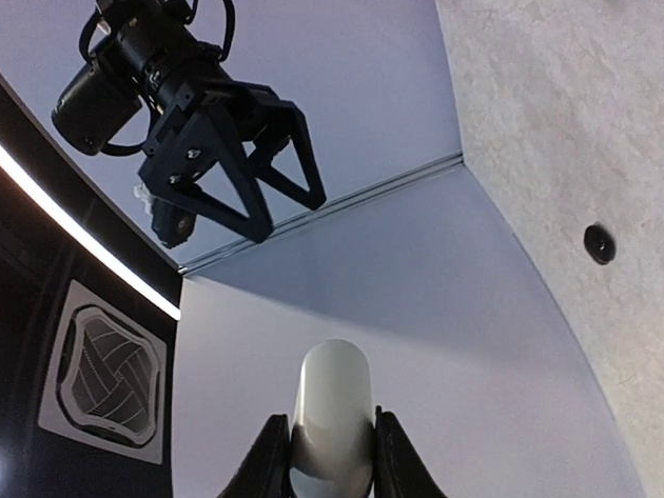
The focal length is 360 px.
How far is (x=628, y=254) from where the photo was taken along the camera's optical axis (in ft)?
1.109

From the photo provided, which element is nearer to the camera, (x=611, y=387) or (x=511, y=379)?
(x=611, y=387)

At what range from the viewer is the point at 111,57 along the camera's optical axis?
214mm

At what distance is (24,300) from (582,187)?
2493 millimetres

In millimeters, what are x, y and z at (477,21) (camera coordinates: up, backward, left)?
(372, -474, -240)

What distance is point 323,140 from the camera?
2.887ft

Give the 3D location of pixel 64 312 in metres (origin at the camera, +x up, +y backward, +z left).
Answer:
(-0.399, -1.785, 1.660)

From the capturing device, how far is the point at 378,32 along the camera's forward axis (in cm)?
68.1

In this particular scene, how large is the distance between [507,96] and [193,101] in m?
0.522

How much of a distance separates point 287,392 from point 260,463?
742 mm

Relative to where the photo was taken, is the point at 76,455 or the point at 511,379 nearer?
the point at 511,379

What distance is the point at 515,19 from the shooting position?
37.2 centimetres

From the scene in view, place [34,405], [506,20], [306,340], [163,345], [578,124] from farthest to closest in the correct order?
[163,345], [34,405], [306,340], [506,20], [578,124]

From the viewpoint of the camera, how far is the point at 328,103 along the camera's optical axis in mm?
800

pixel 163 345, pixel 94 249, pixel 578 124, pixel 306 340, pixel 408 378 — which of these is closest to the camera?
pixel 578 124

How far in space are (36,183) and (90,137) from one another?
208.0 centimetres

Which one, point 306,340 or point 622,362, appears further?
point 306,340

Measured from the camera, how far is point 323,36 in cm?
67.4

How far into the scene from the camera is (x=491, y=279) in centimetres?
74.2

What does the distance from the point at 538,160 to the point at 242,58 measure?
0.615 m

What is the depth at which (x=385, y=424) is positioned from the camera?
0.083m

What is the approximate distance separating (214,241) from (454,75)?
0.813m

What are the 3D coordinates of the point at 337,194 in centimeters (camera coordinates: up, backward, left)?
(15.6, -101.8, -1.7)
